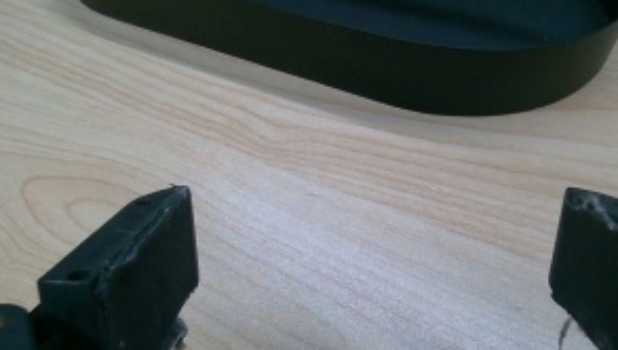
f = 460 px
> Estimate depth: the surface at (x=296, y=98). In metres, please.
Roughly 0.187 m from the viewpoint.
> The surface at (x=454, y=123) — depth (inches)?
About 6.8 in from the camera.
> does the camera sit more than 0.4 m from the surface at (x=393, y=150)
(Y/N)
N
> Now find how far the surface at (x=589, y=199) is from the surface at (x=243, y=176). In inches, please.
approx 4.3 in
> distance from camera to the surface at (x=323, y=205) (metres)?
It's roughly 0.150 m from the lens.
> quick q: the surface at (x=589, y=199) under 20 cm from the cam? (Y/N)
Y
